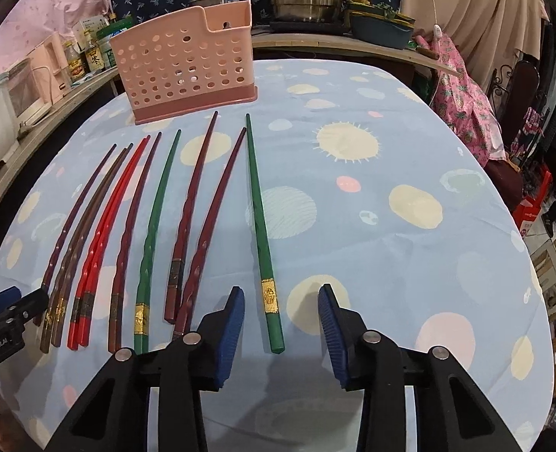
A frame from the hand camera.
Prompt: Camera distance of the empty pink perforated holder seen at x=186, y=59?
1. 0.218 m
2. 0.471 m
Response: 1. 0.218 m

Prompt: What's the length of the vector from the outermost green chopstick seen at x=262, y=238 to the point at x=211, y=386?
1. 0.053 m
2. 0.171 m
3. 0.095 m
4. 0.029 m
Response: 3. 0.095 m

Prompt: Report the point-to-point distance between the point at x=204, y=190 and the empty pink perforated holder seen at x=186, y=59.
1. 0.187 m
2. 0.118 m
Response: 1. 0.187 m

Prompt: I want to know how far the point at x=252, y=265 is from the camera.
1. 0.081 m
2. 0.139 m
Response: 2. 0.139 m

Prompt: Could you check which is nearer to the camera, the point at x=211, y=386 or the point at x=442, y=283?
1. the point at x=211, y=386
2. the point at x=442, y=283
Response: 1. the point at x=211, y=386

Prompt: The point at x=204, y=190 is how far from the camera?
1. 0.278 m
2. 0.180 m
Response: 2. 0.180 m

Prompt: Is the point at x=465, y=211 farther from the camera than the point at x=327, y=417, or is it the other way around?
1. the point at x=327, y=417
2. the point at x=465, y=211
Response: 2. the point at x=465, y=211

